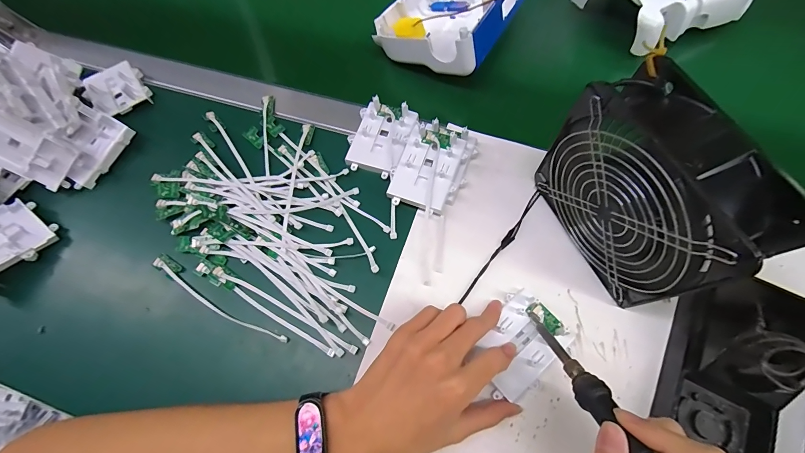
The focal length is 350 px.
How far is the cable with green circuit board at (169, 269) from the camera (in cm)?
33.4
